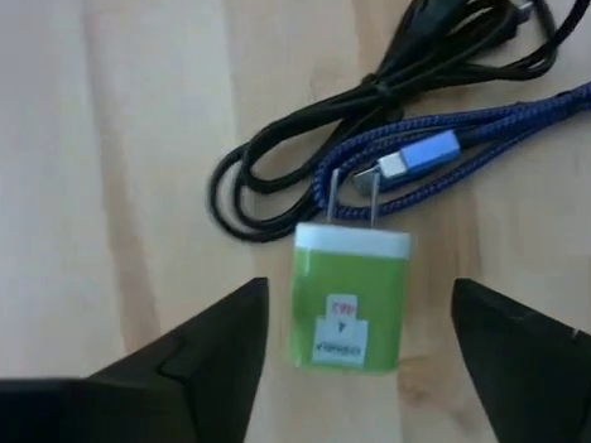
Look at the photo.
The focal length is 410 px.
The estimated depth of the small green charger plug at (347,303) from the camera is 106 millimeters.
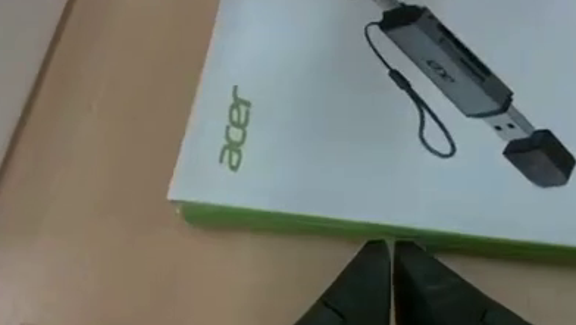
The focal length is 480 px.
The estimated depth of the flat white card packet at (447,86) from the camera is 107 millimeters.
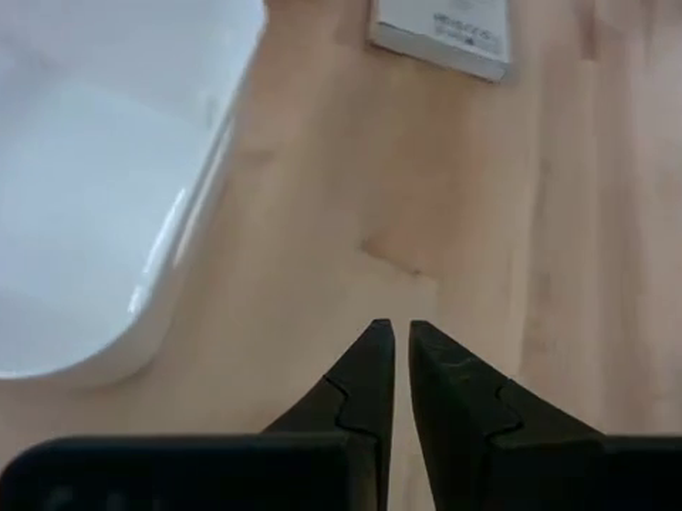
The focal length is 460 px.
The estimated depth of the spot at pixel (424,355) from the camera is 85 millimeters.
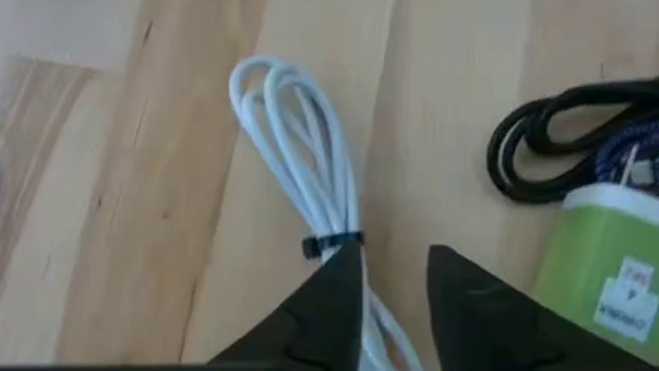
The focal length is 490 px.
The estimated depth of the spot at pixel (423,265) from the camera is 154 millimeters.
